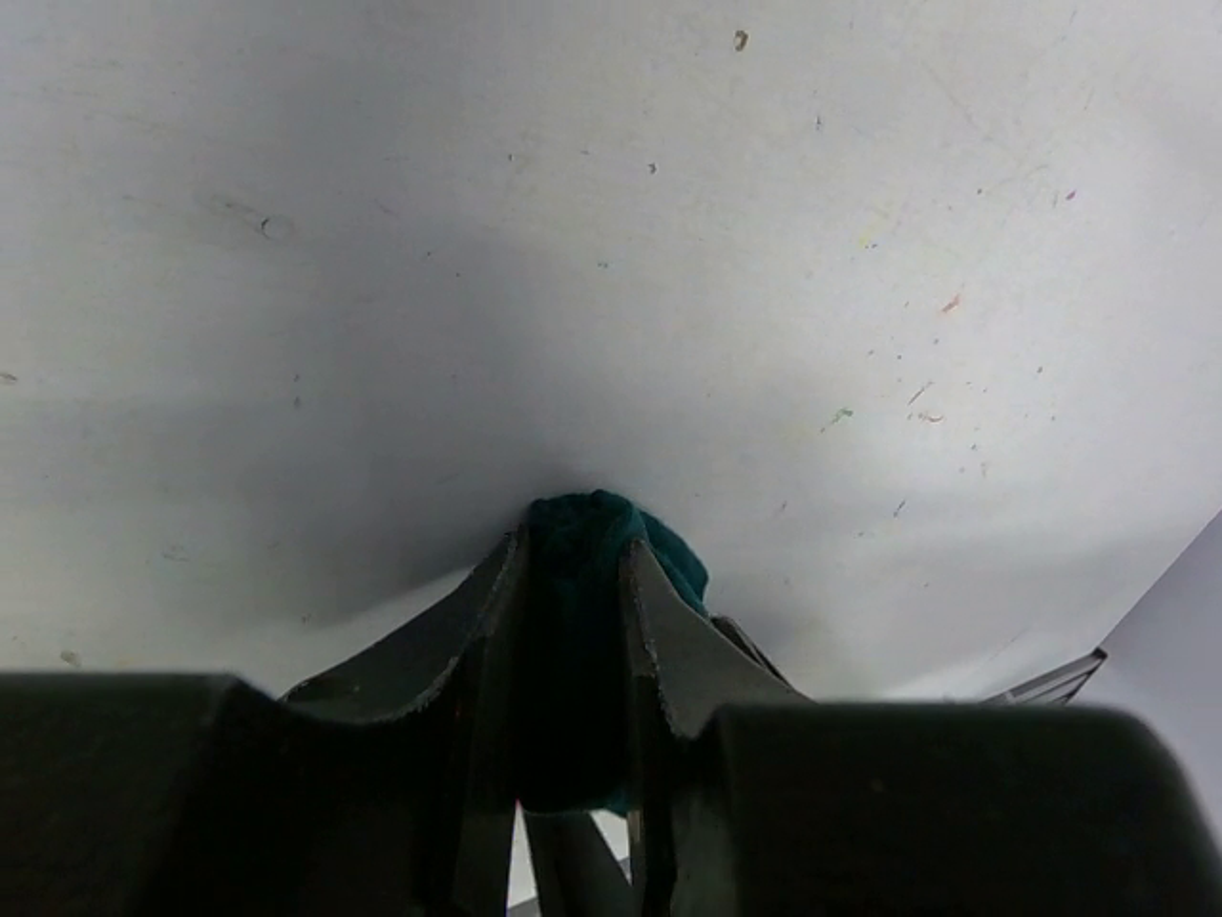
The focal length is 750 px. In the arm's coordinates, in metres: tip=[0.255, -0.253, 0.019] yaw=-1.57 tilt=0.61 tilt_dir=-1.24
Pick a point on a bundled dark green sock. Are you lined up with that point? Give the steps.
Bundled dark green sock: at (569, 730)
Spot straight below the gripper: (578, 552)
Gap right in the picture ≈ -0.018 m
Gap up in the picture ≈ -0.011 m
Picture right, in the arm's axes = (cos(yaw), sin(yaw)) = (cos(-1.57), sin(-1.57)) = (0.001, -1.000)
Picture up, in the arm's axes = (-sin(yaw), cos(yaw)) = (1.000, 0.001)
Move = gap right * picture right + gap up * picture up = -0.018 * (0.001, -1.000) + (-0.011) * (1.000, 0.001) = (-0.011, 0.018) m
New position = tip + move = (0.255, -0.253) + (-0.011, 0.018) = (0.244, -0.235) m
Length of the move = sqrt((-0.011)^2 + 0.018^2) = 0.021 m
Lined up (within 0.02 m)? 0.021 >= 0.02, so no
